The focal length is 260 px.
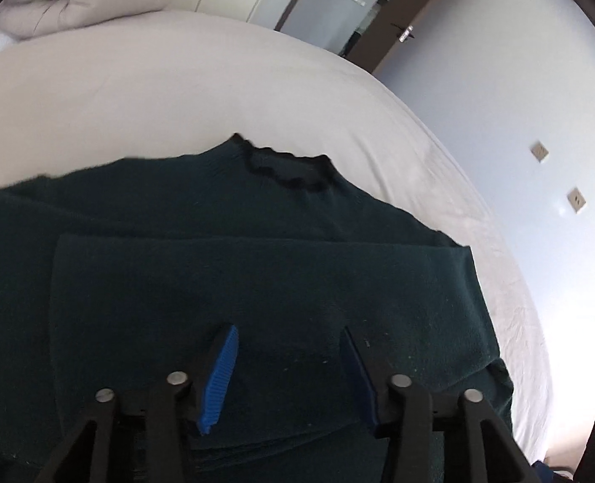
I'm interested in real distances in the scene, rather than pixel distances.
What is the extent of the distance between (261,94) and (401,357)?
1.201ft

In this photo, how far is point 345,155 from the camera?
0.316 meters

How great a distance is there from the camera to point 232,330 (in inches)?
4.30

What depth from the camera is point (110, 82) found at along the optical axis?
220 mm

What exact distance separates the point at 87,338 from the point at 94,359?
0.035 feet

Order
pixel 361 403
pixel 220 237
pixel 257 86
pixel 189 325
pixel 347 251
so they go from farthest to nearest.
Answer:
pixel 257 86 > pixel 347 251 > pixel 220 237 > pixel 189 325 > pixel 361 403

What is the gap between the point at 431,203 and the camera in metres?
0.370

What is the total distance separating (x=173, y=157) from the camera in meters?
0.190

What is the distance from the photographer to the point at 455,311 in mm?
206

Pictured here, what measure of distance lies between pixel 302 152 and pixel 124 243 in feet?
0.692

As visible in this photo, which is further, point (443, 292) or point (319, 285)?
point (443, 292)

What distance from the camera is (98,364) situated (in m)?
0.079

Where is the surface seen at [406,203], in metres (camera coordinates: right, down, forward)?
(0.147, -0.054, 0.323)

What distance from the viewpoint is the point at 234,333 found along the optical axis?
0.109m

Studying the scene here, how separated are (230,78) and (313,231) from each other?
0.307 metres

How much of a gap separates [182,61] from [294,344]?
448mm

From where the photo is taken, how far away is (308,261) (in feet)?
0.552

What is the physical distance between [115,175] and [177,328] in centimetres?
12.0

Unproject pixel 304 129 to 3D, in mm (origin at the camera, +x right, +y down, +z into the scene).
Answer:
(10, -146, 313)

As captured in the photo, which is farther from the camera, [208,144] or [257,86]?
[257,86]

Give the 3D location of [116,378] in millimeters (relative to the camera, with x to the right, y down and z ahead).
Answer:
(-79, 59, 80)

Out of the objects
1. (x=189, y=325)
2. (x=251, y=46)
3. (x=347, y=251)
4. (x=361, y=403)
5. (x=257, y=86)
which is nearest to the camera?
(x=361, y=403)

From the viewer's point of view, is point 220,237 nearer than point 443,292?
Yes
